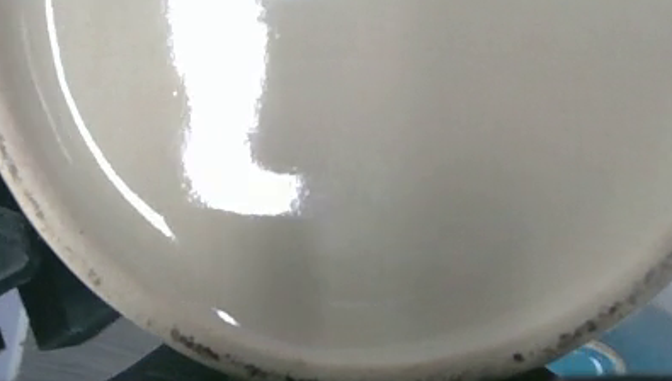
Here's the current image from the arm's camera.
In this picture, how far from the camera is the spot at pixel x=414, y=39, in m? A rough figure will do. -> about 0.08 metres
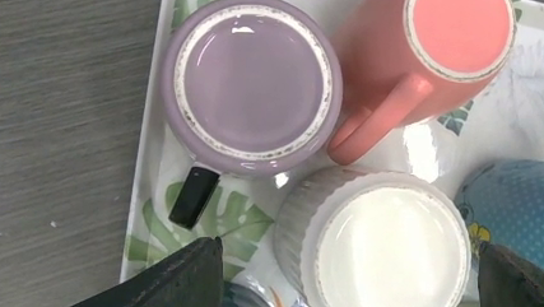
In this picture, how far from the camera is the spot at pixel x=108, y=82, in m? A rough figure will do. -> about 0.33 metres
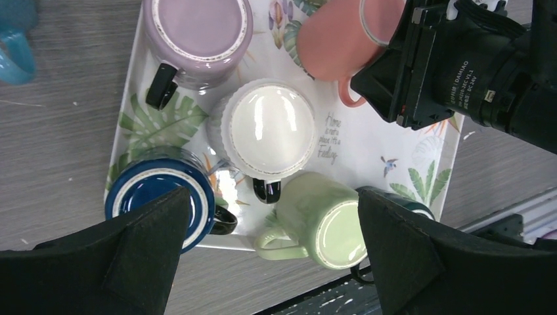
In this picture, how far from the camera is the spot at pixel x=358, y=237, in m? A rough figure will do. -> about 0.29 metres
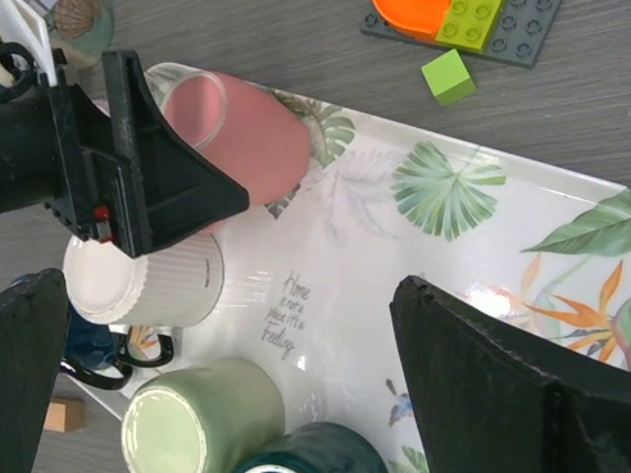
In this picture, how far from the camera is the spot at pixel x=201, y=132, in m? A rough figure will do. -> about 0.34 metres
